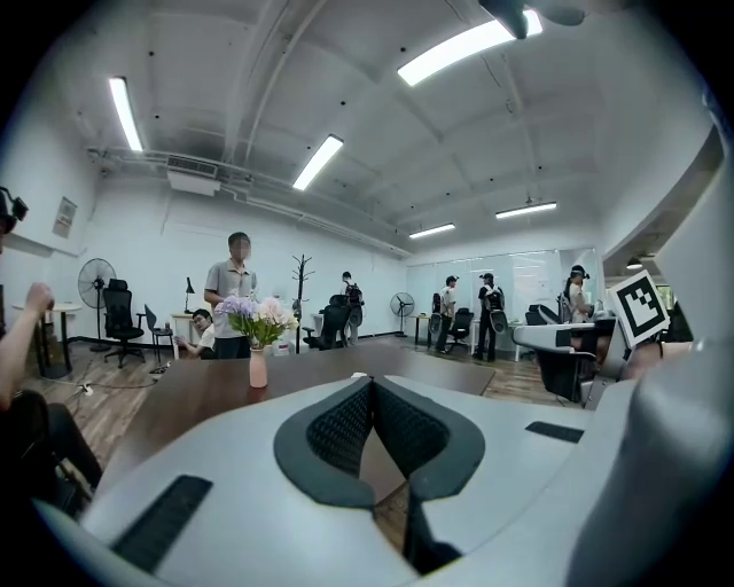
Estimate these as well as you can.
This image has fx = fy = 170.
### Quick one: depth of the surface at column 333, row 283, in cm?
400.6 cm

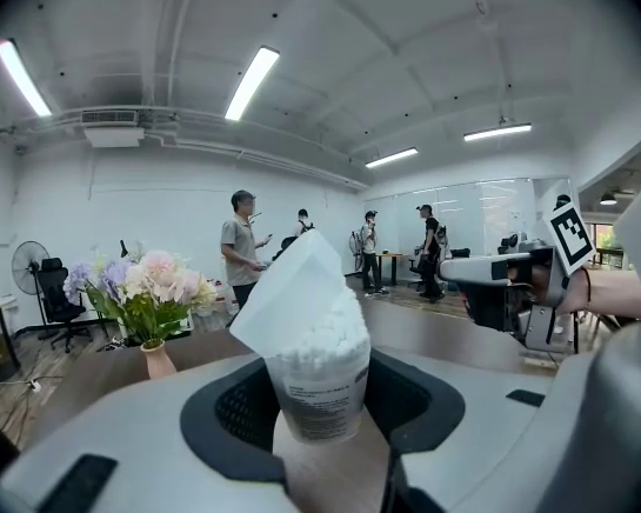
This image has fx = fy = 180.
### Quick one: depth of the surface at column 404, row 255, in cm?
399.8 cm

